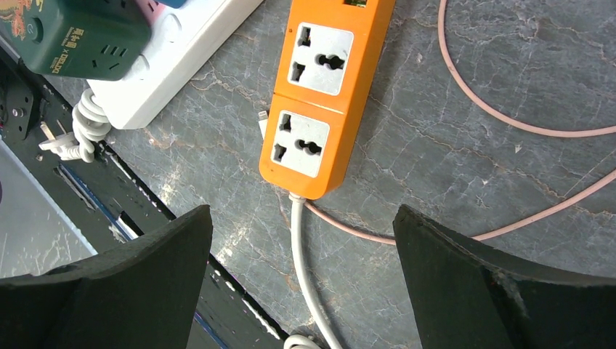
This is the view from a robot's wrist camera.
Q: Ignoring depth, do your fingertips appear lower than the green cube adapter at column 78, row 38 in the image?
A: Yes.
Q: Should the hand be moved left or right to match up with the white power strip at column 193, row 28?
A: Left, as far as I can tell.
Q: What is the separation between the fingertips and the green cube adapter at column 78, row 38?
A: Distance is 0.171 meters.
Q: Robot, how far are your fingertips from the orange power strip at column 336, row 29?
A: The gap is 0.097 meters.
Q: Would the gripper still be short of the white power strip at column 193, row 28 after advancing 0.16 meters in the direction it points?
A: no
